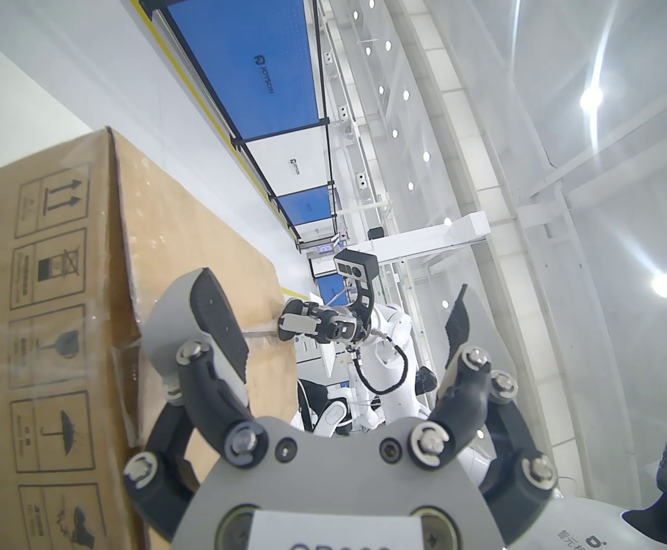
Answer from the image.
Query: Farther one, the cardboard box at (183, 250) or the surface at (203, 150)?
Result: The surface at (203, 150)
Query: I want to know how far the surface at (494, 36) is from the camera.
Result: 213.5 inches
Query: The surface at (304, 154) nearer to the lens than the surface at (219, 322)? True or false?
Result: False
